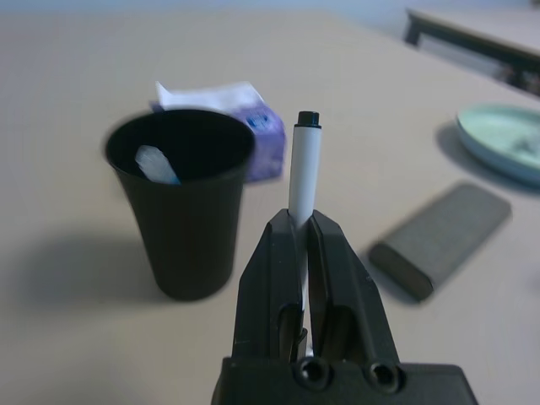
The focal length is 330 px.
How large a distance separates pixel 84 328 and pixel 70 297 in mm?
30

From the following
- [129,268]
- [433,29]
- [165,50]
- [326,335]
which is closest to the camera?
[326,335]

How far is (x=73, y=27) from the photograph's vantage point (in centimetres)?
70.8

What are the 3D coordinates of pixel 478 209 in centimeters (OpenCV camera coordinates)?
(19.7, 0.6, 30.7)

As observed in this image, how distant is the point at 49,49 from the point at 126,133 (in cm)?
55.9

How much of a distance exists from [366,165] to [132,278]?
0.906 feet

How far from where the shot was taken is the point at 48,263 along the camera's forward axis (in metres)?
0.258

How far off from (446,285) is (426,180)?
0.483 ft

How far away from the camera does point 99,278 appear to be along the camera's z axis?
251mm

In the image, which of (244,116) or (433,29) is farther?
(433,29)

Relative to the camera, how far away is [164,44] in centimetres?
66.2

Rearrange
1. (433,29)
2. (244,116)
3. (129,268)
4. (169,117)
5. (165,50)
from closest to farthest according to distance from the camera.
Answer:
(169,117)
(129,268)
(244,116)
(165,50)
(433,29)

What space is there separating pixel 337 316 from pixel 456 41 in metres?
1.293

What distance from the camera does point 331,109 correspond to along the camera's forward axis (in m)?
0.494

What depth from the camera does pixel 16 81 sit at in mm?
487

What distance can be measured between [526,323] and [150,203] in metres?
0.281

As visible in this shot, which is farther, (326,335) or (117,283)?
(117,283)

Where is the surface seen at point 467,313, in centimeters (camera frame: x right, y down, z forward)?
(15.2, 8.4, 25.0)

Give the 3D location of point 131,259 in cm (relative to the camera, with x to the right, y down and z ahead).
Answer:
(-11.1, 4.5, 26.8)

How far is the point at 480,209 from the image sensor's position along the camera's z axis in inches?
12.08

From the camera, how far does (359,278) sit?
0.090 metres

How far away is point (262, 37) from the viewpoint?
742 millimetres

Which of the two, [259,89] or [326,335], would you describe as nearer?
[326,335]
